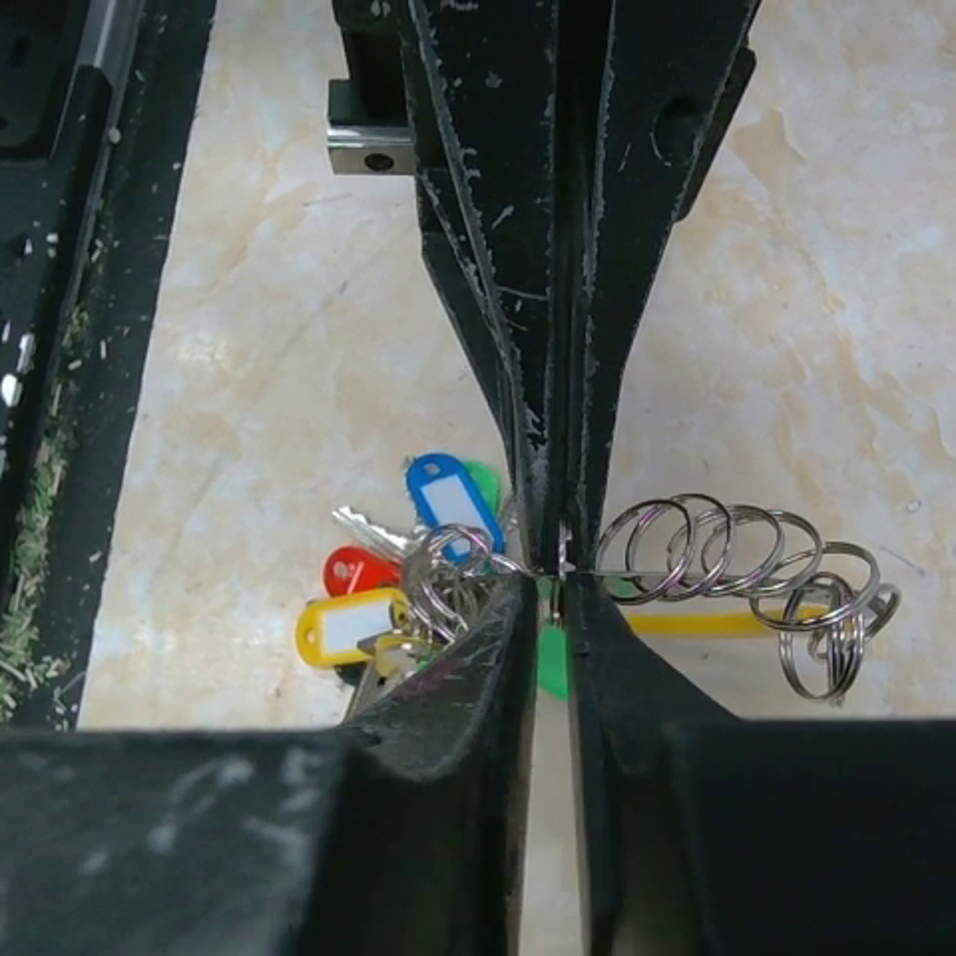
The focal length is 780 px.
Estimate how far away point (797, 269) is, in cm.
32.0
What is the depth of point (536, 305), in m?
0.122
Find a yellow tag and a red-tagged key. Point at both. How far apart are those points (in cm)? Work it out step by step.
Yellow tag: pixel (333, 626), depth ≈ 25.7 cm
Red-tagged key: pixel (351, 568), depth ≈ 26.6 cm
Gap across the image ≈ 1.9 cm
Depth gap = 26.6 - 25.7 = 0.9 cm
Distance = sqrt(gap across the image^2 + depth gap^2) = sqrt(1.9^2 + 0.9^2) = 2.1 cm
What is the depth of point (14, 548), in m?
0.279
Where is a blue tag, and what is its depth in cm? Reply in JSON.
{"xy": [445, 492], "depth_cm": 27.5}
